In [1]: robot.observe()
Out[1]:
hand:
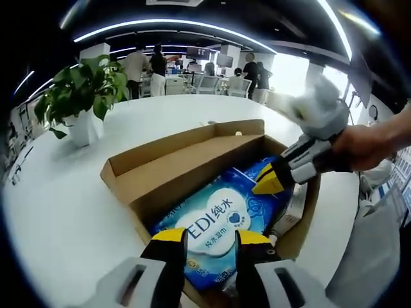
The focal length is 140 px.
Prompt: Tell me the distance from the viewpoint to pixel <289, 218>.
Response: 0.159 m

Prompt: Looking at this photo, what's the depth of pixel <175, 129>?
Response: 0.433 m

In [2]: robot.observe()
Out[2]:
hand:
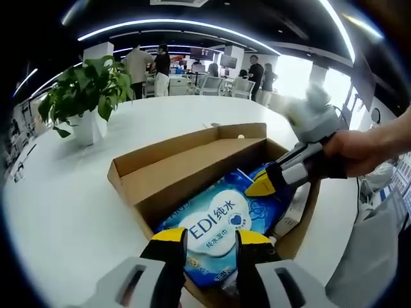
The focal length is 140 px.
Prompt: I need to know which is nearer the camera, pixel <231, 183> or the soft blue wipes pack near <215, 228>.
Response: the soft blue wipes pack near <215, 228>

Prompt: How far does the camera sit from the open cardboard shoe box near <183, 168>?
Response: 0.199 m

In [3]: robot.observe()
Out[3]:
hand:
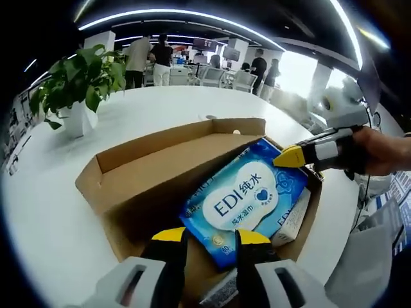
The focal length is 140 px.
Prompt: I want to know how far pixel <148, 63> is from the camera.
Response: 1.816 m

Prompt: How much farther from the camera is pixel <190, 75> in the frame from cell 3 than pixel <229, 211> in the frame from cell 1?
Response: 2.271 m

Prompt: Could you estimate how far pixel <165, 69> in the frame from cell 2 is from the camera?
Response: 1.892 m

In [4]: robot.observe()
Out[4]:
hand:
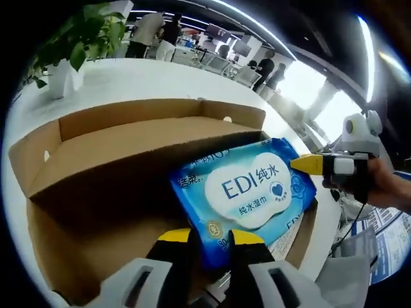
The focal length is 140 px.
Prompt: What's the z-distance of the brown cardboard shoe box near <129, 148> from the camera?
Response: 0.093 m

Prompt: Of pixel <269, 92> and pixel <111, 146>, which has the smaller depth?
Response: pixel <111, 146>

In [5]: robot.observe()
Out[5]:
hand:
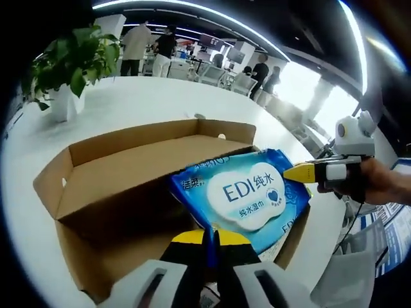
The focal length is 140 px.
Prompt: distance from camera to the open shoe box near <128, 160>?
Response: 0.161 m

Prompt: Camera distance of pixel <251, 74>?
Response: 2.243 m

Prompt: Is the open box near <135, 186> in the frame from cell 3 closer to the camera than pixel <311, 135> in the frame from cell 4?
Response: yep

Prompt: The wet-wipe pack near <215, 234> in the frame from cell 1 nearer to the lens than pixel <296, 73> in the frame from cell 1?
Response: yep

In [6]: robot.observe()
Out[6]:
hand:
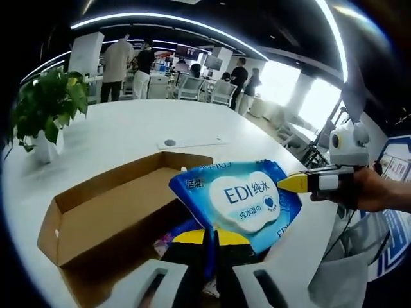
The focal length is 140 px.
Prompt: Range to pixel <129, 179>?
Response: 0.258 m

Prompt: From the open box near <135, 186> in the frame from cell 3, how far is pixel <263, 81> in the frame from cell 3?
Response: 3.564 m

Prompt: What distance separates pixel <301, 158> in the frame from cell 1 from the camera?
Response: 0.145 m

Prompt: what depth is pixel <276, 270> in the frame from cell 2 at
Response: 0.048 m

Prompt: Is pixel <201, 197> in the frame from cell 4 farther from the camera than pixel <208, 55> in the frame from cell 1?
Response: nope

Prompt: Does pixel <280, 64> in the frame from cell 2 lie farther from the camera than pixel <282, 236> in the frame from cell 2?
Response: yep

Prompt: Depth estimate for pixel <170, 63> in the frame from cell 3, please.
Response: 1.845 m

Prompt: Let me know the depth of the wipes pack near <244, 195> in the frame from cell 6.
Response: 0.139 m

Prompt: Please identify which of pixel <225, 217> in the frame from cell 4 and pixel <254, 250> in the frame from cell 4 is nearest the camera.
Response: pixel <254, 250> in the frame from cell 4

